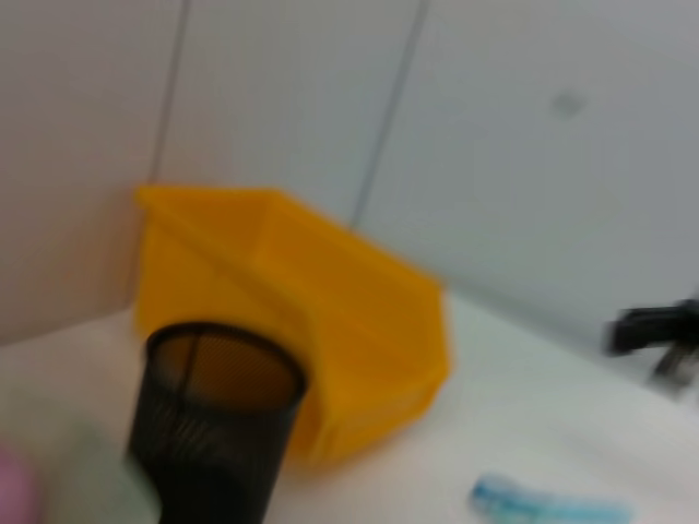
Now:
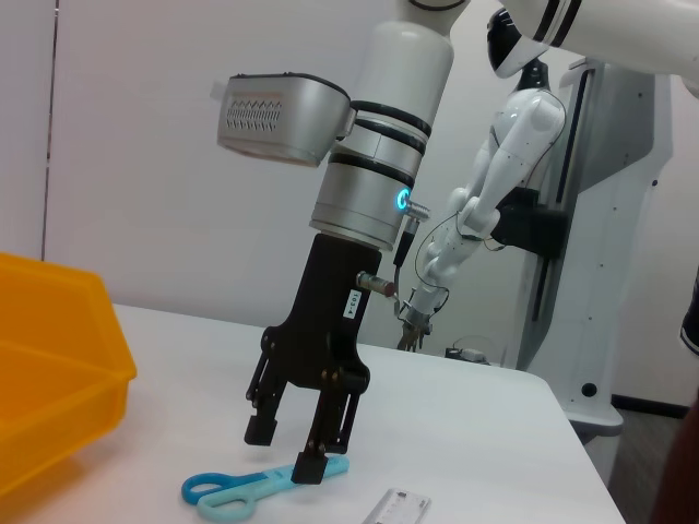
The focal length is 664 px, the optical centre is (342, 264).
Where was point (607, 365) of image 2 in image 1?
out of view
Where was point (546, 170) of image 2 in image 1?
out of view
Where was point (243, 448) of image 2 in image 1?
out of view
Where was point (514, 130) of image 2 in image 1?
out of view
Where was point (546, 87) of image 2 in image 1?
out of view
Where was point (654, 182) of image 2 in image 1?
out of view
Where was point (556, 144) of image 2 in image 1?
out of view
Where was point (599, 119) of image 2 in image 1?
out of view
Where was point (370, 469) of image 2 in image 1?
out of view
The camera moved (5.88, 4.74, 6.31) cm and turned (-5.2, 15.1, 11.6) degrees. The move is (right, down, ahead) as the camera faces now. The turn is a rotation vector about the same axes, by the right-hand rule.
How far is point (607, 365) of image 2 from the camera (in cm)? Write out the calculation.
Same point in image 1: out of view, so can't triangulate
Depth by eye ≈ 196.6 cm
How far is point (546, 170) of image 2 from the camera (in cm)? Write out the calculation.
Same point in image 1: out of view, so can't triangulate
Depth by eye ≈ 199.1 cm
